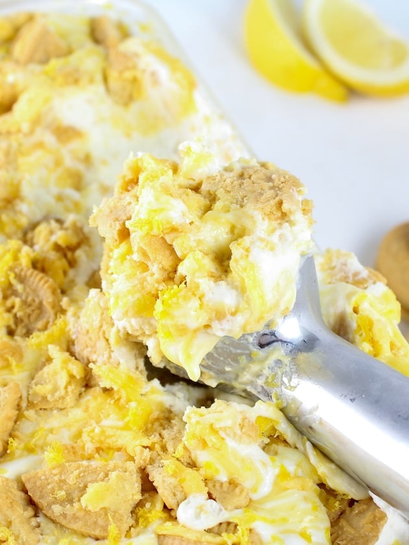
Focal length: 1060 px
Query: What is the longest dimension of the crushed cookie piece @ (87,494)?
A: 3.7 cm
B: 7.5 cm
C: 1.8 cm
D: 0.9 cm
Result: A
